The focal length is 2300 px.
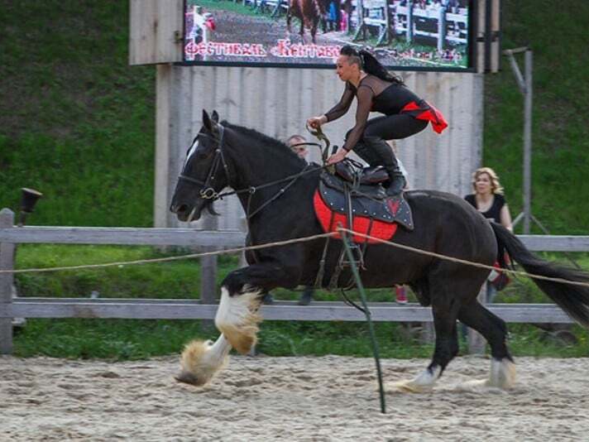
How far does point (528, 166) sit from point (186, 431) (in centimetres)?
1418

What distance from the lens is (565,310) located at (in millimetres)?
18148

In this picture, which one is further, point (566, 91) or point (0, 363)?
point (566, 91)

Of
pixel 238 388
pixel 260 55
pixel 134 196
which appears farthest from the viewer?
pixel 134 196

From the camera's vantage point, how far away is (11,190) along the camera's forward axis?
32.6 m

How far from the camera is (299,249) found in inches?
653

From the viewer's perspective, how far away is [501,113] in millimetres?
36737

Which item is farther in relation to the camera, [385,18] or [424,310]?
[385,18]

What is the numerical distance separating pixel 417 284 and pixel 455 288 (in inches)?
22.3

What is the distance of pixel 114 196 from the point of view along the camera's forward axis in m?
32.6

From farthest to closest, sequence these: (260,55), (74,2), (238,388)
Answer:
(74,2)
(260,55)
(238,388)

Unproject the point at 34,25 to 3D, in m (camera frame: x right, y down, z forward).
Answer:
(-4.42, -3.32, 39.08)

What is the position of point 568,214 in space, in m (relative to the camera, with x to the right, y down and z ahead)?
(4.00, -0.09, 33.52)

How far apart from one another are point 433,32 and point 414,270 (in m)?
8.44

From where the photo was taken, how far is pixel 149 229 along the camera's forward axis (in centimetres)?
2015

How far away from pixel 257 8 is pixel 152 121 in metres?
10.8

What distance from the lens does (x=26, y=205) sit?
68.3 ft

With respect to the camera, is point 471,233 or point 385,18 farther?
point 385,18

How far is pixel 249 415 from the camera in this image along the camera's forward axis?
49.1 feet

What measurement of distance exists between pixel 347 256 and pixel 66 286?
266 inches

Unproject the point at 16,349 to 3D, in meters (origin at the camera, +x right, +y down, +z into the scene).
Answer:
(-2.41, 1.11, 19.92)

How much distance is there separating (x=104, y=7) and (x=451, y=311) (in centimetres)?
2356

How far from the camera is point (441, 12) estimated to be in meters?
25.6
